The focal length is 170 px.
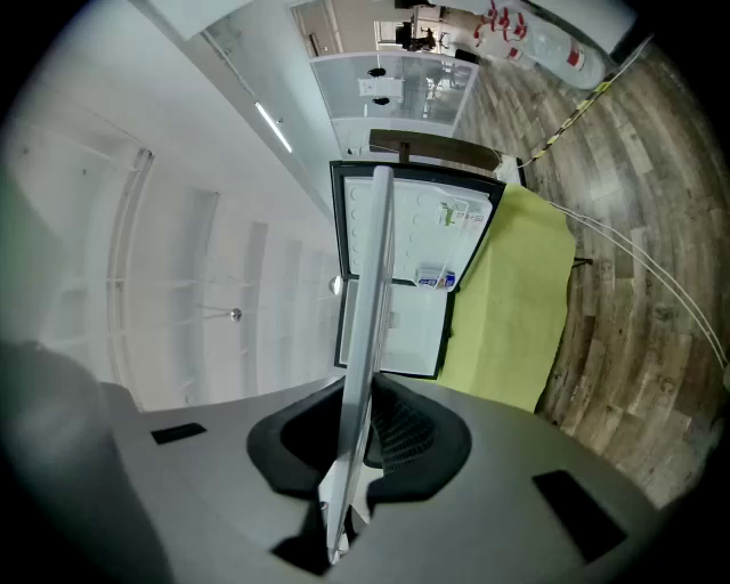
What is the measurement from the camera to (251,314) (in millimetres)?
1287

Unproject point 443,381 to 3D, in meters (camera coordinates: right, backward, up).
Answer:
(0.343, -0.662, -0.406)

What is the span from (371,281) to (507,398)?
0.684 m

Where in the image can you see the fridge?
(416,285)

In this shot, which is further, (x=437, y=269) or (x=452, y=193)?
(x=437, y=269)

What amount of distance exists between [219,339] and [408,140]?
7.019 ft

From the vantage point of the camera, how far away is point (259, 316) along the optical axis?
1363 mm

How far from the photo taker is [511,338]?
43.3 centimetres

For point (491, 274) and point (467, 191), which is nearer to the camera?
point (467, 191)

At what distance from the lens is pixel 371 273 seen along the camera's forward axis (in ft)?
0.256

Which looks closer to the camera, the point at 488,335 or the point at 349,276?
the point at 488,335

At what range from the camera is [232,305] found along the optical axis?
43.58 inches

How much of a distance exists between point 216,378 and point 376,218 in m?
1.549

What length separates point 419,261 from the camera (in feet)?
1.826

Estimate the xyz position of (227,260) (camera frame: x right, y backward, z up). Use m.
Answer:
(-0.978, -1.034, 0.201)

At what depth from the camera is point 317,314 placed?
2032mm

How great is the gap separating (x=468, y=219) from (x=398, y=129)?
1.340 metres

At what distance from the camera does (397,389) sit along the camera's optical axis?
0.270 ft
